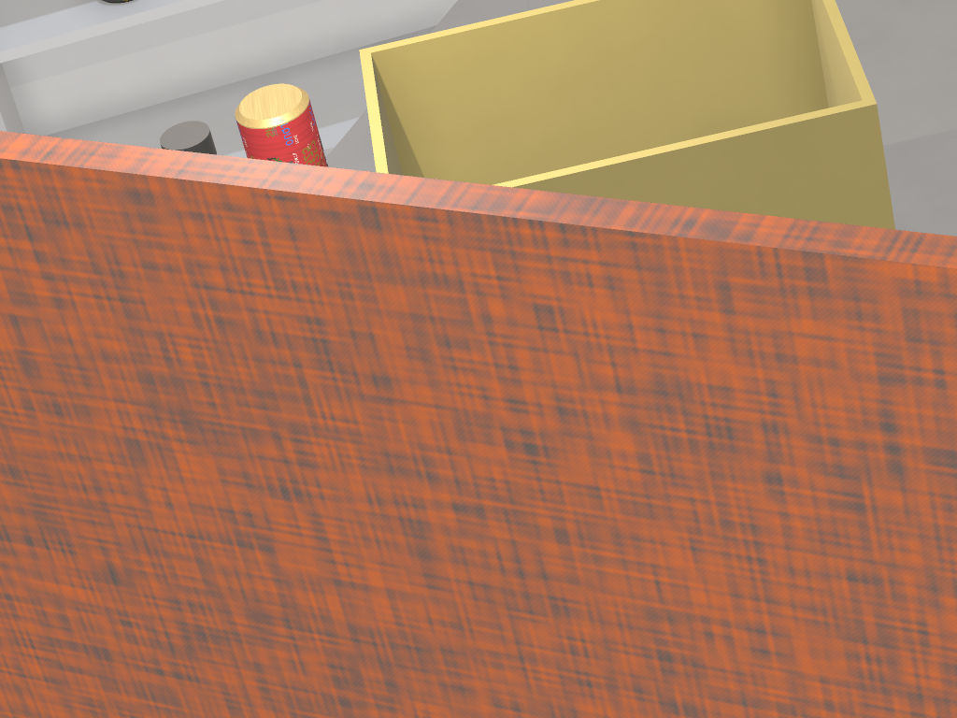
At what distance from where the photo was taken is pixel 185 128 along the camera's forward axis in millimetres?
1783

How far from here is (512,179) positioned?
2.04m

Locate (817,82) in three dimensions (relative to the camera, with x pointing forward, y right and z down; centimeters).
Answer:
(201.9, 22.4, -18.2)

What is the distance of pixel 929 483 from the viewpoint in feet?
4.08

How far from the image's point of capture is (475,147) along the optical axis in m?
2.02

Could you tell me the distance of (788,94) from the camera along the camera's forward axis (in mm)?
2022

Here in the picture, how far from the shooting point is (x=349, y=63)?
3.72 metres

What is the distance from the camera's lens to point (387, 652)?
1475 mm

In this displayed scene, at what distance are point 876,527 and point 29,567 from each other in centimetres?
49.4

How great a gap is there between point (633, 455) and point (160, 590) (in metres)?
0.32

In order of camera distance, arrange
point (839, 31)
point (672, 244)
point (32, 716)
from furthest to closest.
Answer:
point (839, 31)
point (32, 716)
point (672, 244)

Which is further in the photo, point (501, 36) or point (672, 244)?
point (501, 36)

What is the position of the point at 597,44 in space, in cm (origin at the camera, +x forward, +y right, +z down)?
(198.5, 7.7, -20.4)

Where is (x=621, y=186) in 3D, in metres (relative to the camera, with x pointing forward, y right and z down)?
(1.820, 0.085, -0.103)

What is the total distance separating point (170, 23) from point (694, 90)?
5.769 ft

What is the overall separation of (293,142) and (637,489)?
0.84m

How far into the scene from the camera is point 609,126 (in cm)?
202.2

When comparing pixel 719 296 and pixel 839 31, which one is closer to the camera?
pixel 719 296

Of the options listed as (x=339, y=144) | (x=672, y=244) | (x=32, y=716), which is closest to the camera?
(x=672, y=244)

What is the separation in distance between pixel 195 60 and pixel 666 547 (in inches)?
96.60

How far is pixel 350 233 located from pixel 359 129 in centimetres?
102.8

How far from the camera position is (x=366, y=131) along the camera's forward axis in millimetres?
2319
